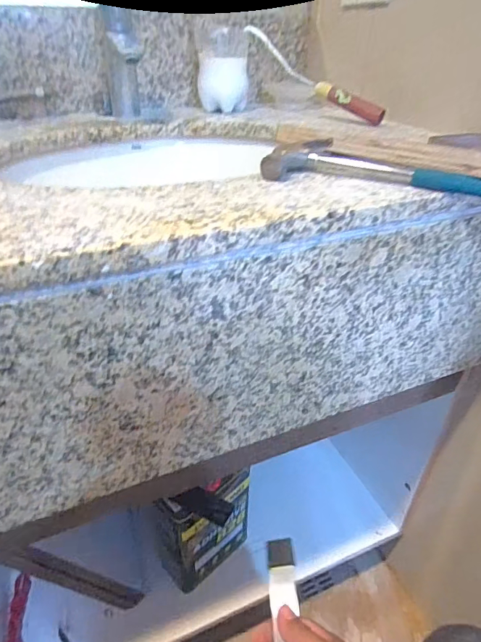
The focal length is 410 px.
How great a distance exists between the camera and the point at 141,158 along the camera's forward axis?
670 mm

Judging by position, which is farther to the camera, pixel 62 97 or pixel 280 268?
pixel 62 97

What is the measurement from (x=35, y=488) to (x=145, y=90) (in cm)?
70.2

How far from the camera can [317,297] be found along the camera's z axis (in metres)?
0.382

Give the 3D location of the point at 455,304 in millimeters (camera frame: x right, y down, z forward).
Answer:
(247, -19, 477)

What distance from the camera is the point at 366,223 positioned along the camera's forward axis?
0.357m

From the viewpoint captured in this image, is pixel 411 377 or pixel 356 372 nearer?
pixel 356 372

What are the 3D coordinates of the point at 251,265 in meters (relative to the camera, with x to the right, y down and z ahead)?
(0.009, -0.045, 0.333)

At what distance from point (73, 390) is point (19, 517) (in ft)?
0.497

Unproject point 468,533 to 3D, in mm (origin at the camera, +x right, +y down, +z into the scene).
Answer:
(412, 385, 750)

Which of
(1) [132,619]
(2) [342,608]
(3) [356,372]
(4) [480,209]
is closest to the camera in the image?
(4) [480,209]

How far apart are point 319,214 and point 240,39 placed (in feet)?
1.864

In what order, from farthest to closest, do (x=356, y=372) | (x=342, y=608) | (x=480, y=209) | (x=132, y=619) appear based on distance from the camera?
(x=342, y=608)
(x=132, y=619)
(x=356, y=372)
(x=480, y=209)

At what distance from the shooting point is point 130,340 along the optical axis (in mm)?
325

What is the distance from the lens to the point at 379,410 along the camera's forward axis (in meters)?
0.599

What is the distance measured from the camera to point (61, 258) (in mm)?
270

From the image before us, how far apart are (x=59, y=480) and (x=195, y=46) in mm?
757

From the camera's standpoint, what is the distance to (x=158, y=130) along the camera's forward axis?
683mm

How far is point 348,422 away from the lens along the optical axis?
58.6cm

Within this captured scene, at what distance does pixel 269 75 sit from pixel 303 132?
0.426 metres

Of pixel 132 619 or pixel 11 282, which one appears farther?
pixel 132 619

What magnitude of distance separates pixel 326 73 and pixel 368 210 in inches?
24.77

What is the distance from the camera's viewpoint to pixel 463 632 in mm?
467
